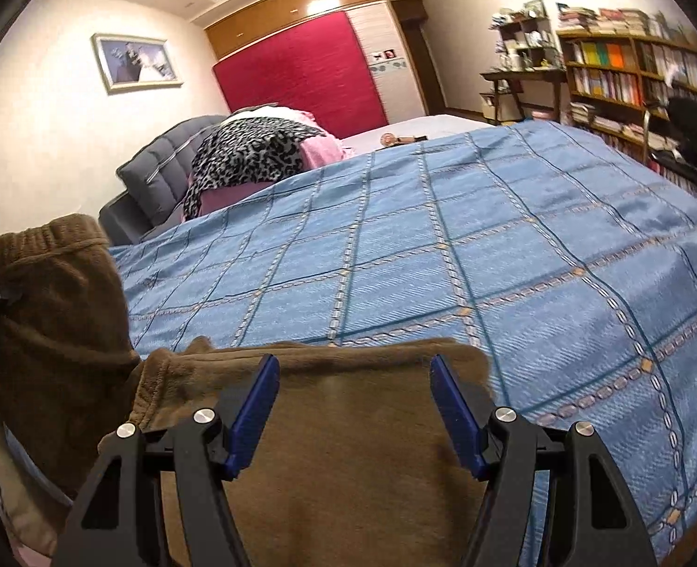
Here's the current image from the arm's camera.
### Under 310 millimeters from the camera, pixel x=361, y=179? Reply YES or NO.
NO

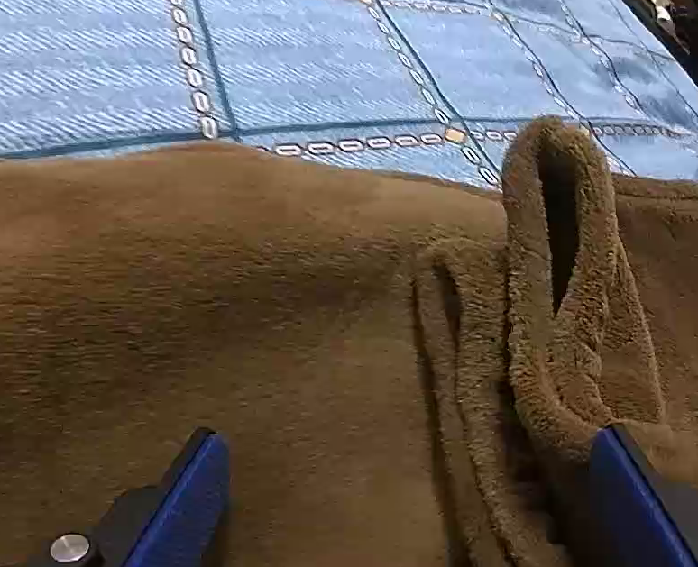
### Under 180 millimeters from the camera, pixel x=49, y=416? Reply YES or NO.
YES

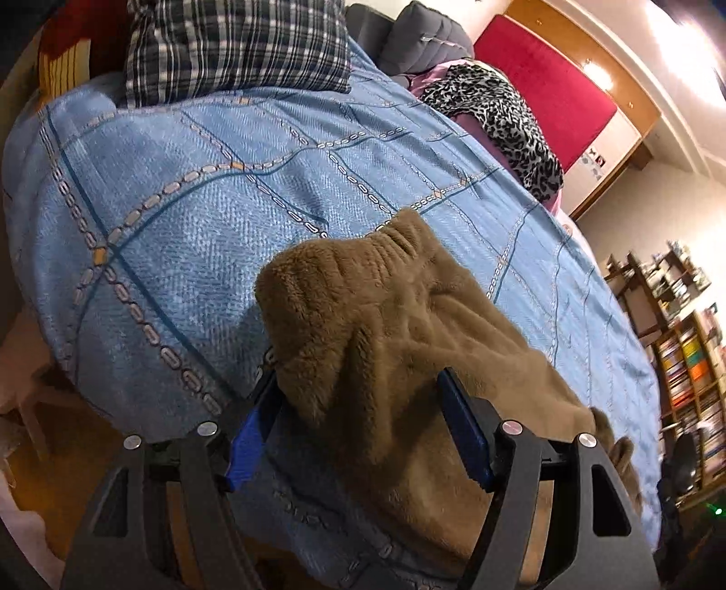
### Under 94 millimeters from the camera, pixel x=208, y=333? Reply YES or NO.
NO

